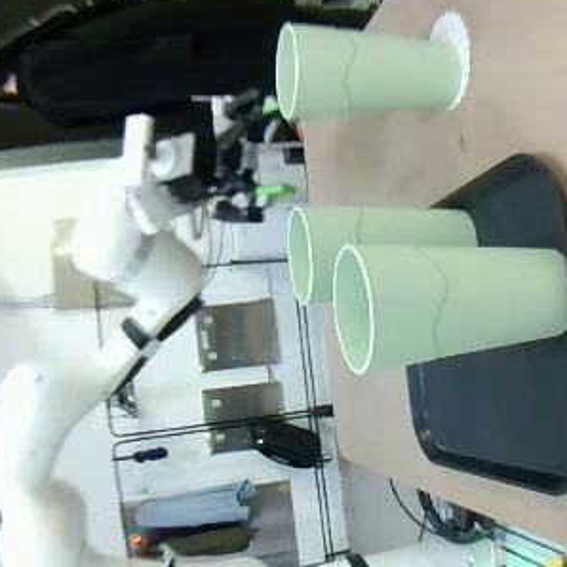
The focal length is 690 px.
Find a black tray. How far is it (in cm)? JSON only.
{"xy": [503, 415], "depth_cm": 60.6}
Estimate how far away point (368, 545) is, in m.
4.106
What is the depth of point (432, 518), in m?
1.037
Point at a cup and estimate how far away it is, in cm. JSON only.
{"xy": [411, 303], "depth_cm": 42.8}
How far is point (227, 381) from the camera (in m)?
4.303
